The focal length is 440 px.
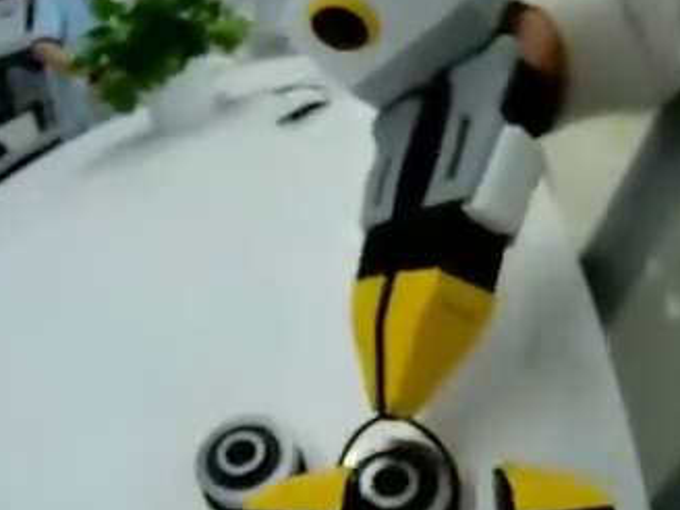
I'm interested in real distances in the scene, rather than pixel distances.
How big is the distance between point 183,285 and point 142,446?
0.137 m

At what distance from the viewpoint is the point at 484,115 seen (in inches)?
5.12

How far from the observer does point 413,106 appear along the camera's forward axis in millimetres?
175

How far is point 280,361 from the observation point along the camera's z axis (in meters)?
0.220

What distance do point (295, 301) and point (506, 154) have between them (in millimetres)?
171

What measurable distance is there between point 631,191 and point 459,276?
0.602 ft

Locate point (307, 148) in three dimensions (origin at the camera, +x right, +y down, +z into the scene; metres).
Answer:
(-0.041, -0.129, 0.528)

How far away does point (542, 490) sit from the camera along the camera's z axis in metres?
0.081

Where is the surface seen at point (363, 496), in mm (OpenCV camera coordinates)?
(5, 79, 129)

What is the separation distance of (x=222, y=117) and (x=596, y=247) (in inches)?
28.38

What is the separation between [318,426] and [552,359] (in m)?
0.113

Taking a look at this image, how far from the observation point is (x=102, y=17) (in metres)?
0.653

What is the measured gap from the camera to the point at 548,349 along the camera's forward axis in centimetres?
19.2

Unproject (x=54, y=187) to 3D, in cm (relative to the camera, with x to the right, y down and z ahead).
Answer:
(-51.3, -11.9, 66.0)

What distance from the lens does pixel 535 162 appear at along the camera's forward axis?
4.93 inches

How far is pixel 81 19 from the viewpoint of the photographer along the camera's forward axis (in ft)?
4.244

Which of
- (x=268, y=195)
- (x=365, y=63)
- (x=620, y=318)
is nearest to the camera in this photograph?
(x=365, y=63)

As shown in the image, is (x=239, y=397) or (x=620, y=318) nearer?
(x=239, y=397)

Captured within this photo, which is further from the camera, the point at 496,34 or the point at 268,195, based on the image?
the point at 268,195

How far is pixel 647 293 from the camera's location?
210mm

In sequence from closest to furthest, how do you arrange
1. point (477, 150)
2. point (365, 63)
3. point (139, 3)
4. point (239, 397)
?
point (477, 150), point (365, 63), point (239, 397), point (139, 3)

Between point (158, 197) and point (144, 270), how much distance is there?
0.170 m

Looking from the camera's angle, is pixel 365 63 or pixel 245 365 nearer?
pixel 365 63
